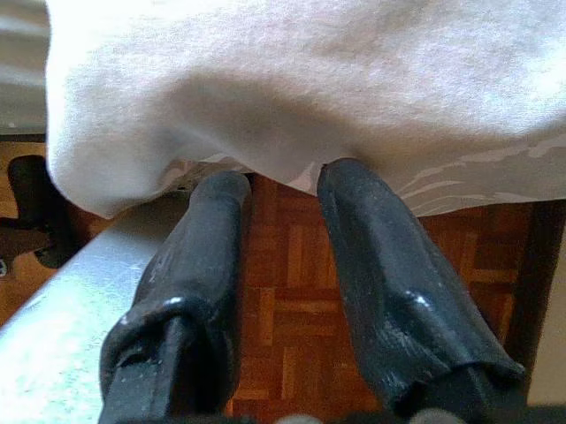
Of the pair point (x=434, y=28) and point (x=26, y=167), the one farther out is point (x=26, y=167).
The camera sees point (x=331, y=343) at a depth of 71 cm.
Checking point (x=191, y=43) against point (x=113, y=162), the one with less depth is point (x=191, y=43).
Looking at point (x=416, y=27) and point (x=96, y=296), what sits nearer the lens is point (x=416, y=27).
